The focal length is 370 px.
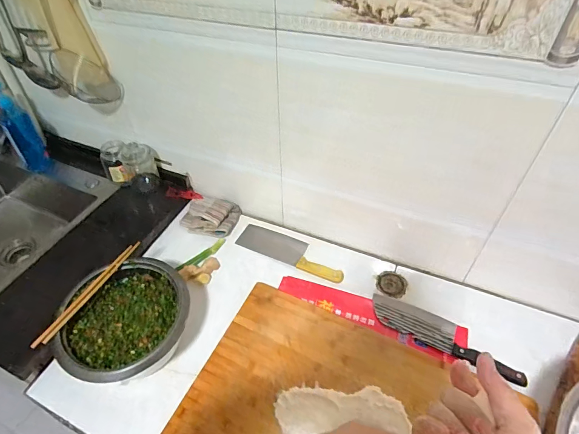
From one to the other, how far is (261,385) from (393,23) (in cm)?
65.9

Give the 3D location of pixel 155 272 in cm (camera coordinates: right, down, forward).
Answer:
(-29.4, 12.1, 79.4)

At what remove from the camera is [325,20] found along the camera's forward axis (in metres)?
0.597

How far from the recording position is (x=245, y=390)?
27.48 inches

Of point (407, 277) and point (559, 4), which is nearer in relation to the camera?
point (559, 4)

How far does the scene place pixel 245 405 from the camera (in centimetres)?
68.4

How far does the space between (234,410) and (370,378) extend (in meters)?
0.259

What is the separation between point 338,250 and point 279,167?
269 millimetres

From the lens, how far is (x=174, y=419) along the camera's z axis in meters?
0.660

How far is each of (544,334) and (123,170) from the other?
107.1 centimetres

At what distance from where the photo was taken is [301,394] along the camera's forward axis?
0.675 metres

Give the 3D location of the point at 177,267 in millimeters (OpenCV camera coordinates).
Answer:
(-277, 124, 896)

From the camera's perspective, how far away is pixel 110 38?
798mm

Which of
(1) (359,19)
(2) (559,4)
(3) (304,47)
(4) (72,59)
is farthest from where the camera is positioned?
(4) (72,59)

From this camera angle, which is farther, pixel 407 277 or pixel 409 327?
pixel 407 277

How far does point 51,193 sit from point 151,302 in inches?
27.10

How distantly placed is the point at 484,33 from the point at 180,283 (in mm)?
666

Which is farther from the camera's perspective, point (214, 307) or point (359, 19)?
point (214, 307)

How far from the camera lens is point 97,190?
106.0 cm

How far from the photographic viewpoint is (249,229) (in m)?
1.006

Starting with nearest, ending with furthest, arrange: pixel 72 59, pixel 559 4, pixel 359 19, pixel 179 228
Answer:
pixel 559 4
pixel 359 19
pixel 72 59
pixel 179 228

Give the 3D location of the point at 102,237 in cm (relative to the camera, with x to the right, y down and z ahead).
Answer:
(-53.4, 6.0, 102.9)

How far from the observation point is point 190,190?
1.066 m
